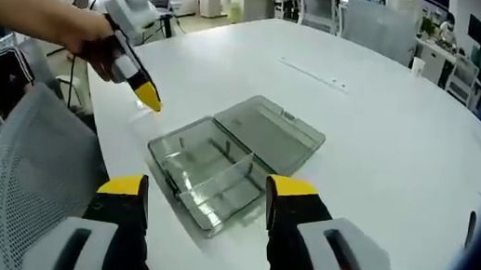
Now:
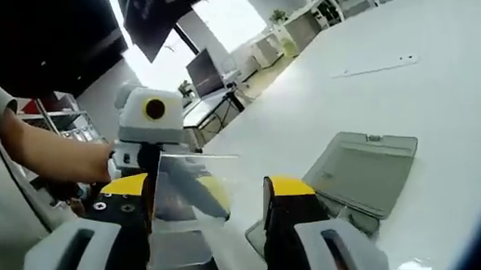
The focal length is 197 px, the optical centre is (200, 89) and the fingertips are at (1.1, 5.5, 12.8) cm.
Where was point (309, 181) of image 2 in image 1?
[221, 119]
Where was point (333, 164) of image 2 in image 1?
[245, 116]
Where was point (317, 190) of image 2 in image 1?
[228, 130]
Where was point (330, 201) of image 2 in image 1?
[235, 143]
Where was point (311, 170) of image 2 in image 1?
[224, 112]
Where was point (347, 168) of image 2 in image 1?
[256, 126]
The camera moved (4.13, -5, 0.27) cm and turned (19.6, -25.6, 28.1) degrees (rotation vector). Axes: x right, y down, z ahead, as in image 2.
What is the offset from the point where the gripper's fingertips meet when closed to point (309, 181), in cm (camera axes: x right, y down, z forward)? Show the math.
Same point in image 1: (221, 119)
Lens distortion: too large to triangulate
Estimated depth: about 25.0 cm
Right of the camera: about 17.1 cm
Down from the camera: about 14.4 cm
From the fingertips = (right, down, depth) - fingertips = (17.1, 14.4, 25.0) - (1.1, 5.5, 12.8) = (16.0, 8.9, 12.2) cm
Between the fingers? no
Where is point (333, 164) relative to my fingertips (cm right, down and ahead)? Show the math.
Same point in image 1: (245, 116)
Lens distortion: too large to triangulate
Estimated depth: about 24.8 cm
Right of the camera: about 21.6 cm
Down from the camera: about 12.1 cm
From the fingertips = (right, down, depth) - fingertips = (21.6, 12.1, 24.8) - (1.1, 5.5, 12.8) = (20.5, 6.6, 12.0) cm
Between the fingers? no
